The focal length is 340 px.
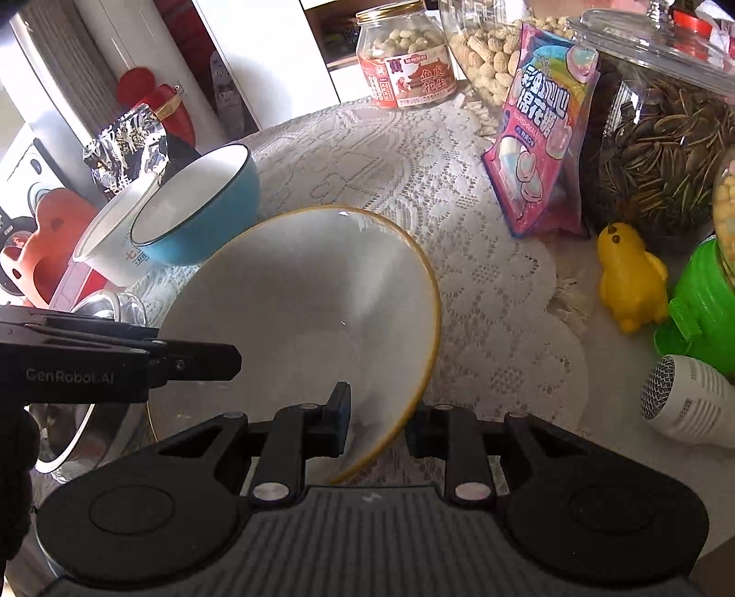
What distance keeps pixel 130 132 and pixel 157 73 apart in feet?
4.11

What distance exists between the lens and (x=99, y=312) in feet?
0.84

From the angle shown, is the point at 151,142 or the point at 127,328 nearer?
the point at 127,328

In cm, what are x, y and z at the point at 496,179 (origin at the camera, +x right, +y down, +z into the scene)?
(10.1, -10.6, 25.2)

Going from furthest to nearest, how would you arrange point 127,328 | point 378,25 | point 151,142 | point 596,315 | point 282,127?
1. point 282,127
2. point 151,142
3. point 378,25
4. point 596,315
5. point 127,328

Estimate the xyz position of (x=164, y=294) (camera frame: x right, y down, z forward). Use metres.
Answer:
(-0.216, -0.016, 0.308)

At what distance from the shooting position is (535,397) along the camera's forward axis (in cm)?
15.5

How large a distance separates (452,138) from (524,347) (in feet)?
0.78

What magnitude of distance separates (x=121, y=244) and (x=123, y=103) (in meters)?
1.46

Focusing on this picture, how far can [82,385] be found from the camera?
83 mm

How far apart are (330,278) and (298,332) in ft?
0.12

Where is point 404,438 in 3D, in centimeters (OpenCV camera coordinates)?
(1.6, 6.6, 16.7)

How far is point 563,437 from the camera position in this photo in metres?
0.07

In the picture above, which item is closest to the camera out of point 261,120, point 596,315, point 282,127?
point 596,315

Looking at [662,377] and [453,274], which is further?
[453,274]

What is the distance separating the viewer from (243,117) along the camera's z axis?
5.314 feet

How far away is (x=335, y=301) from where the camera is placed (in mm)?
175

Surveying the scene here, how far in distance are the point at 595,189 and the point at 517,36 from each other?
194mm

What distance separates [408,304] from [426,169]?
0.21m

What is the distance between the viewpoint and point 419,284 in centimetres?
12.9

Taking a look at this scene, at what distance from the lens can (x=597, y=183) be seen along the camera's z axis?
0.16 metres

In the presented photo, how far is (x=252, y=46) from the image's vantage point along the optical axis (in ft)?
3.78

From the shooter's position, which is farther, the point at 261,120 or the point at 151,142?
the point at 261,120
